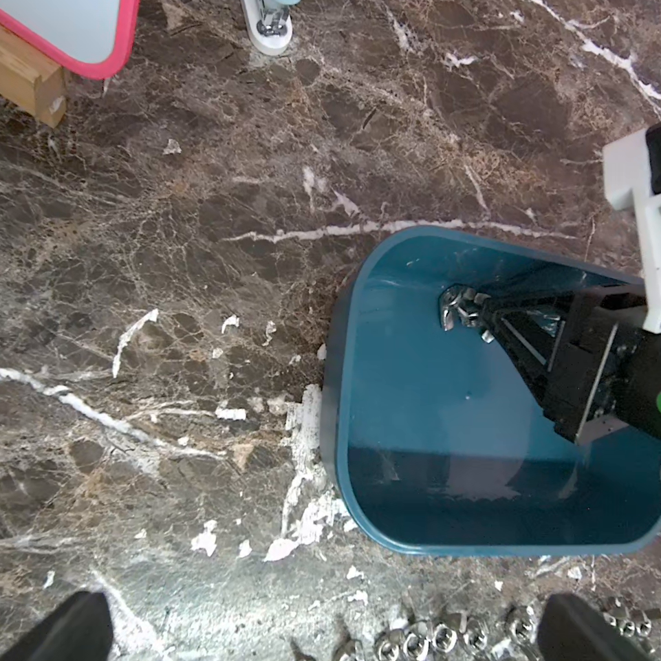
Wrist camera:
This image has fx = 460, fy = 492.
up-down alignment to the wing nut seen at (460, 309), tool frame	down: 3.0 cm
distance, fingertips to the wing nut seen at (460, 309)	25.7 cm
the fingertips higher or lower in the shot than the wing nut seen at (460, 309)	lower
